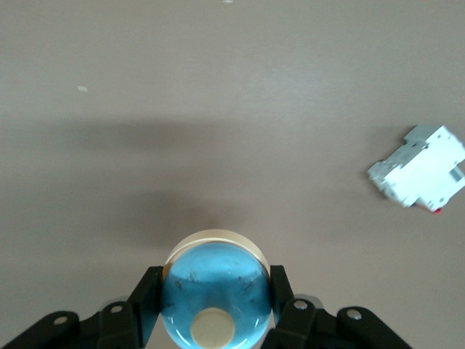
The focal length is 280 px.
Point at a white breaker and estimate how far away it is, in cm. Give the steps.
Location: (420, 167)
Edges: (400, 146), (450, 198)
Apparent size = sqrt((450 - 400)^2 + (198 - 146)^2) = 72 px
True size ≈ 7.0 cm
Depth = focal length * true size / apparent size = 280 * 7.0 / 72 = 27.2 cm
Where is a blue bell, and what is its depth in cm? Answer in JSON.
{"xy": [216, 286], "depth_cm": 13.0}
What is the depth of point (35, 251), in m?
0.31
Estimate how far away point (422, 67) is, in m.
0.29
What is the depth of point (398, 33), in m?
0.28
